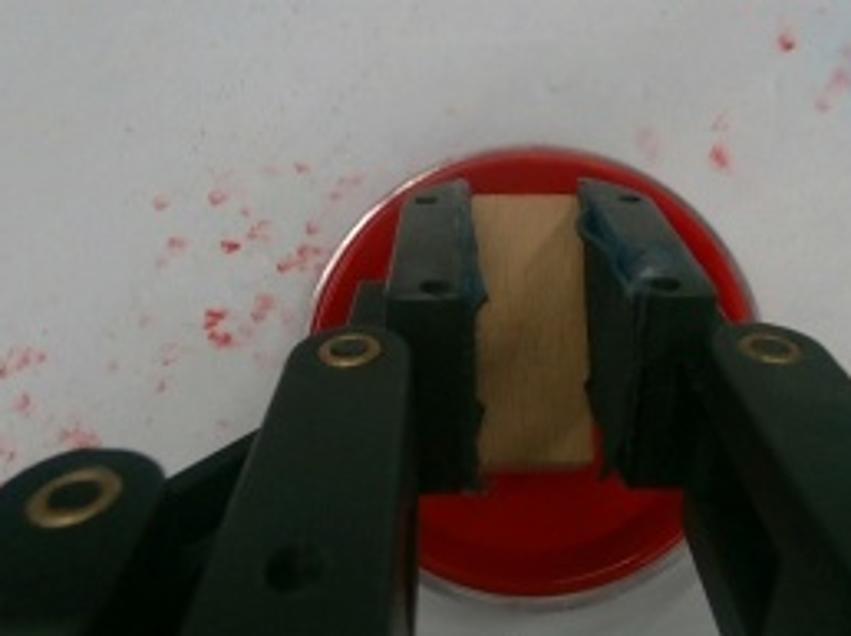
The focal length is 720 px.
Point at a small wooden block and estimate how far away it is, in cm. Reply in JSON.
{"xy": [535, 334], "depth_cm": 10.5}
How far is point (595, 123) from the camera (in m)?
0.146
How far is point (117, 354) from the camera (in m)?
0.143
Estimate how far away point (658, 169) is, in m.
0.143
